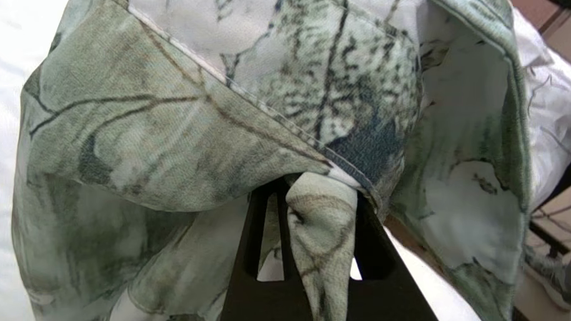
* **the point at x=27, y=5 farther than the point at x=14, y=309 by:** 11.2 in
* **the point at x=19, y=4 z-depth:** 25.9 in
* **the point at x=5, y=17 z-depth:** 24.8 in
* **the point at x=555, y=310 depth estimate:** 64.3 in
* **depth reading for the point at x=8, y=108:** 20.9 in
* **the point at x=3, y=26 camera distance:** 24.3 in
